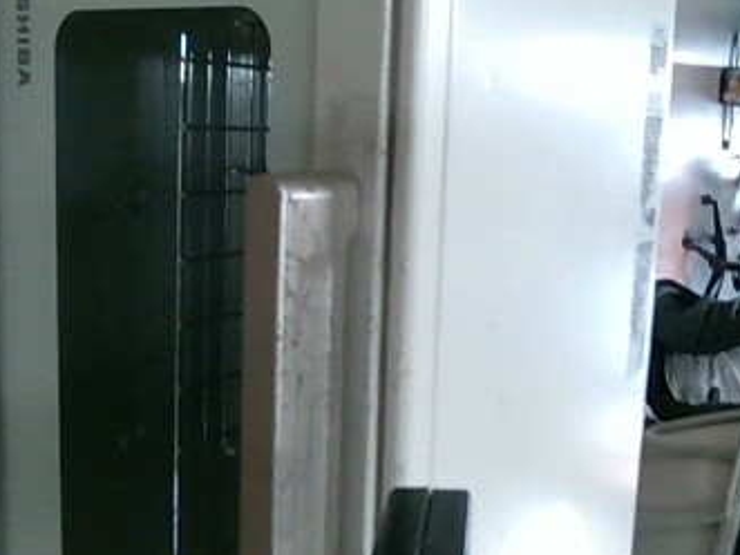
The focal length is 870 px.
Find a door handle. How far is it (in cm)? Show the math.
Pixel: (302, 386)
Edge pixels: (242, 398), (340, 402)
Span in pixels = √((340 - 242)² + (402 - 398)²) = 98 px
Actual span ≈ 2.4 cm
Depth = focal length · actual span / span in pixels = 870 · 2.4 / 98 = 21.3 cm
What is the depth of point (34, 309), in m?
0.299
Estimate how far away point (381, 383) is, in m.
0.211
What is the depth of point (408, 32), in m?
0.203
